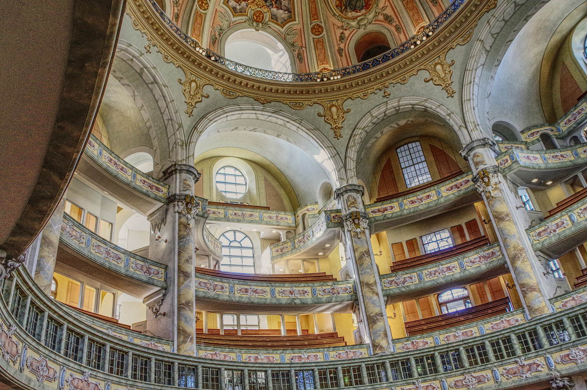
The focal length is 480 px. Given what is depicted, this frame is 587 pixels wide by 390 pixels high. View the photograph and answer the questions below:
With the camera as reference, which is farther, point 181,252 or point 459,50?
point 459,50

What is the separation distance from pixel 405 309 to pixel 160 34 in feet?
55.0

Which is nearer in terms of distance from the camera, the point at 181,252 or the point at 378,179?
the point at 181,252

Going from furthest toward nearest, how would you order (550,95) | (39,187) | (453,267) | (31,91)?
(550,95), (453,267), (39,187), (31,91)

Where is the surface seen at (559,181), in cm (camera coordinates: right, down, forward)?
(1204, -60, 2220)

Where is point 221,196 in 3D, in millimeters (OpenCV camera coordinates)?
(-4139, 76, 27757)

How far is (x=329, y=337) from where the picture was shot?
21.1m

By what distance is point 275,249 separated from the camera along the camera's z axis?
26117mm

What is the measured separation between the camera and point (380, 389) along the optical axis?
17030 millimetres

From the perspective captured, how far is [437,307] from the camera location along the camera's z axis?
75.5 feet

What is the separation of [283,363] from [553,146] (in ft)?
53.3

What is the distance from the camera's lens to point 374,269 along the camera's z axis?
2059cm

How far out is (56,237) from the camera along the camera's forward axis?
12138 mm

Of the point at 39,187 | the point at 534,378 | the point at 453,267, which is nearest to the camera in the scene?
the point at 39,187

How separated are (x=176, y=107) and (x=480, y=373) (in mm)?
15511

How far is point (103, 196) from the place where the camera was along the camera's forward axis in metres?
20.5

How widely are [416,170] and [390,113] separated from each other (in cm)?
376

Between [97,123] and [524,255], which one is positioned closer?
[524,255]

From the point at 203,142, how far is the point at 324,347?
1294cm

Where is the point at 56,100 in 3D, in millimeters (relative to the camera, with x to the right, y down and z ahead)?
(-1986, -791, 4034)

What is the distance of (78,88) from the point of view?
3.96 meters

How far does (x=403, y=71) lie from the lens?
23.8 m

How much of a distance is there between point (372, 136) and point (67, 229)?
15.8 m
